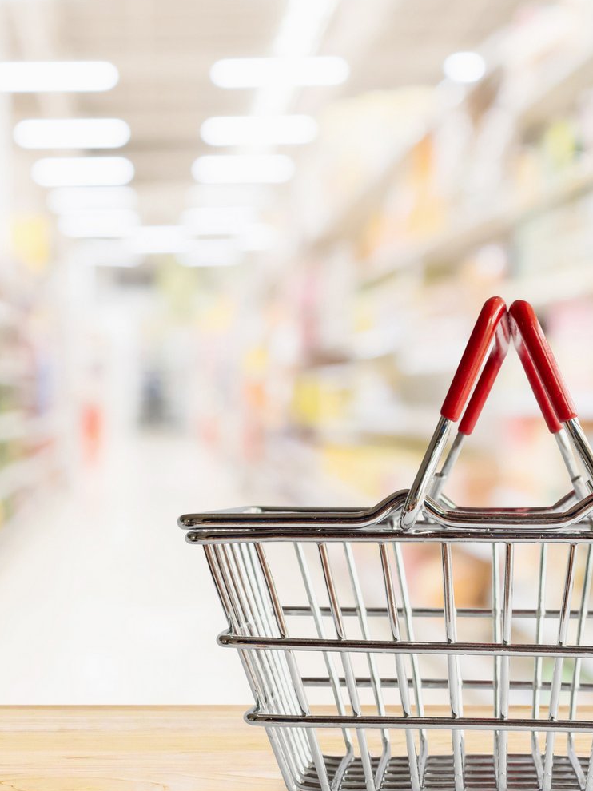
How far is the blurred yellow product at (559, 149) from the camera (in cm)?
341.0
